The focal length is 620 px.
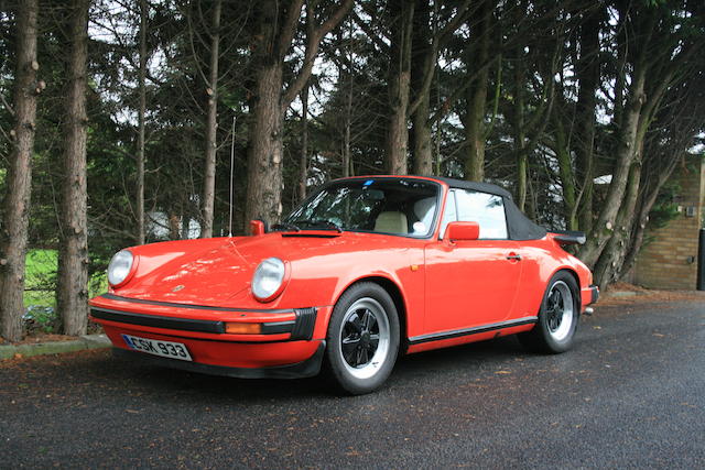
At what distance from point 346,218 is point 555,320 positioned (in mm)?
2348

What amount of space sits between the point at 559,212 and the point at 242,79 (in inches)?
361

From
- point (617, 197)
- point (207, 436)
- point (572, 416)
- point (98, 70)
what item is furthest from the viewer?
point (617, 197)

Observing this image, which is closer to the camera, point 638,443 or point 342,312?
point 638,443

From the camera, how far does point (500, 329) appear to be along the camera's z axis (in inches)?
201

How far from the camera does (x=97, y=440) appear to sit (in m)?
2.96

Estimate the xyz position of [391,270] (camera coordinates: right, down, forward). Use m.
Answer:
(0.26, 0.23, 4.08)

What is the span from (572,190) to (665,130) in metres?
3.09

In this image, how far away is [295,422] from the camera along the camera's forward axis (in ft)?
11.0

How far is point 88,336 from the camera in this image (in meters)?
5.72

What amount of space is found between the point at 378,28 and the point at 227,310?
7.82m

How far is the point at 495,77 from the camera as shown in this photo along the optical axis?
12.3m

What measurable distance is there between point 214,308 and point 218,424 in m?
0.63

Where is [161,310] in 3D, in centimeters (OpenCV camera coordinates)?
(-111, 44, 359)

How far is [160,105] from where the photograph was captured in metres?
8.88

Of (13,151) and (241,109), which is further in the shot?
(241,109)

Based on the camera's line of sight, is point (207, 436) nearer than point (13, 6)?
Yes

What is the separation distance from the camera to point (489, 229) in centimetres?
527

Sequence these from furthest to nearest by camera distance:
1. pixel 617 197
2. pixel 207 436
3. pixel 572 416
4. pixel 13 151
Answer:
pixel 617 197 → pixel 13 151 → pixel 572 416 → pixel 207 436

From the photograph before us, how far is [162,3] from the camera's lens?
8.36 meters

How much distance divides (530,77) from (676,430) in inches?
396

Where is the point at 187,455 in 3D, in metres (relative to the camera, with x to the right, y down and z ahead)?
(-0.74, 1.00, 2.80)

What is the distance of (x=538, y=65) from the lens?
482 inches
